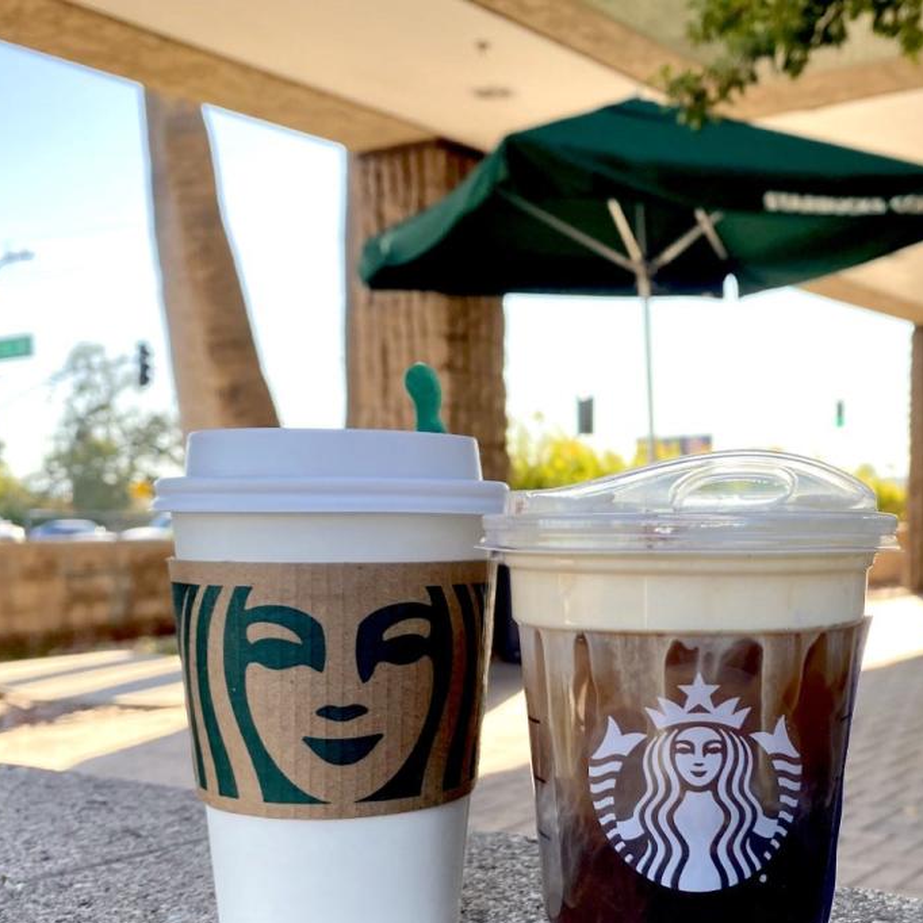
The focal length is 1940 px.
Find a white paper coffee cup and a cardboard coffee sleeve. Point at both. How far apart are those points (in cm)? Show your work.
White paper coffee cup: at (347, 648), depth ~ 51.9 cm
Cardboard coffee sleeve: at (333, 684), depth ~ 51.9 cm
Offset across the image ~ 1.0 cm
Depth offset = 51.9 - 51.9 = 0.0 cm
Straight-line distance = sqrt(offset across the image**2 + depth offset**2) = sqrt(1.0**2 + 0.0**2) = 1.0 cm
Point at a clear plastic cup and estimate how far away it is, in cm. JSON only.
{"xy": [689, 724], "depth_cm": 46.8}
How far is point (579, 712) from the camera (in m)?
0.481
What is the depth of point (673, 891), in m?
0.475
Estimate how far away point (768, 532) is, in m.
0.468
